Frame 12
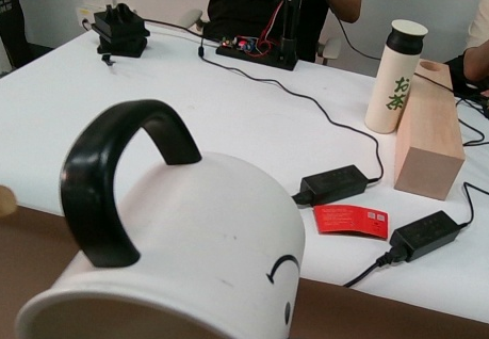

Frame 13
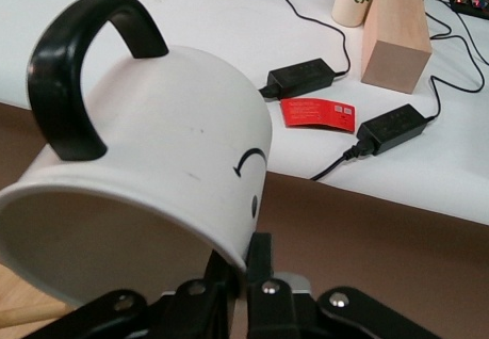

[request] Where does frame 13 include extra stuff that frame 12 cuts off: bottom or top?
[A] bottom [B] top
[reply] [A]
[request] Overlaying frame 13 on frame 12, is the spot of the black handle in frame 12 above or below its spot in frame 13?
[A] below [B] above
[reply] [A]
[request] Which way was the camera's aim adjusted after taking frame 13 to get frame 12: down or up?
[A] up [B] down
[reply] [A]
